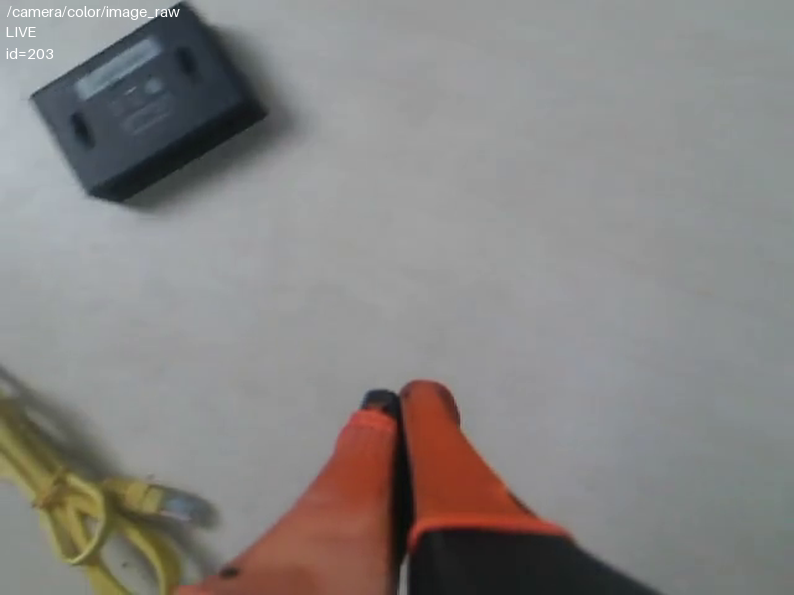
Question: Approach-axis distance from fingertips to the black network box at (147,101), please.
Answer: About 6.5 inches

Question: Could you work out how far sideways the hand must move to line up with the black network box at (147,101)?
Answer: Left by 4.1 inches

